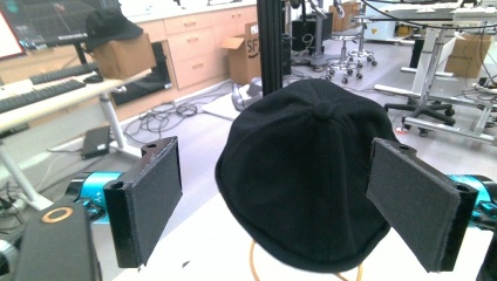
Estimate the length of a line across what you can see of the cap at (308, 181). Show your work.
Physical span ≈ 15.6 cm
Edge pixels: (278, 259), (344, 90)
Span in pixels = sqrt((344 - 278)^2 + (259 - 90)^2) = 181 px
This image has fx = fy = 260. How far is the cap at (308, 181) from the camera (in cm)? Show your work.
Depth = focal length * physical span / span in pixels = 260 * 15.6 / 181 = 22.4 cm
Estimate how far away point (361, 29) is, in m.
3.659
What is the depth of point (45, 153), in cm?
198.1
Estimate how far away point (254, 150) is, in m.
0.217
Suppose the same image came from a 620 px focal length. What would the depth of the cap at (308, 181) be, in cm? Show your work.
Depth = focal length * physical span / span in pixels = 620 * 15.6 / 181 = 53.4 cm
